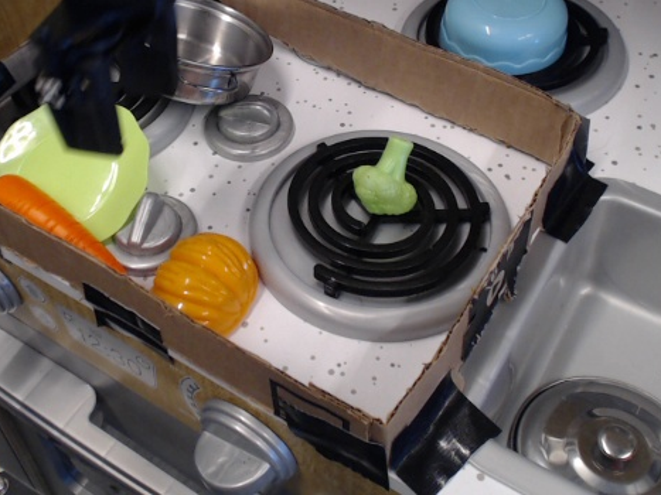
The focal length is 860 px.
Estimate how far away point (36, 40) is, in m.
0.325
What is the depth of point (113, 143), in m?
0.364
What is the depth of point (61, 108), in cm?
36.3
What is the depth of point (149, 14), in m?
0.396
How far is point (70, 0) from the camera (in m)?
0.353
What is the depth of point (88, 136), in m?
0.372
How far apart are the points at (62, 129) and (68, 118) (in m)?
0.006
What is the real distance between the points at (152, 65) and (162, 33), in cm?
2.0
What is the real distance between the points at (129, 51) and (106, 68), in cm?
6.8
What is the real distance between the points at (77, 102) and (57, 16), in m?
0.035
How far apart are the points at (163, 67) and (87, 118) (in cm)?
6.0
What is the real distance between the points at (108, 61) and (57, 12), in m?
0.028
